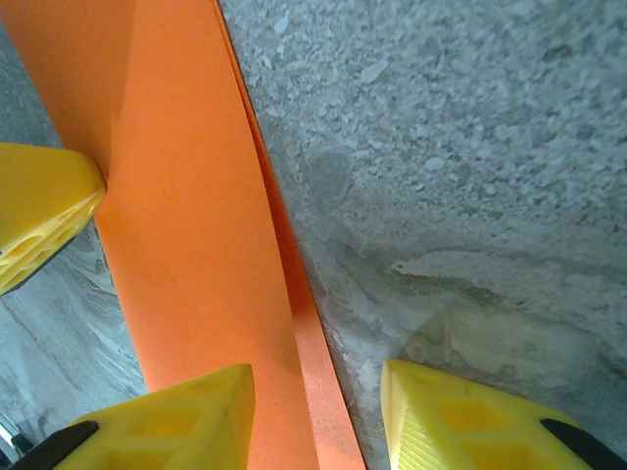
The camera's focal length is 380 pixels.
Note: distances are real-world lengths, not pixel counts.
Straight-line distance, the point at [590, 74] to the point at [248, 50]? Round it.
6 cm
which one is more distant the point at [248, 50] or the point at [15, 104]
The point at [15, 104]
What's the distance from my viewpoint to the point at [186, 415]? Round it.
7 cm
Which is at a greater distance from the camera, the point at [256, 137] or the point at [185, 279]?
The point at [185, 279]
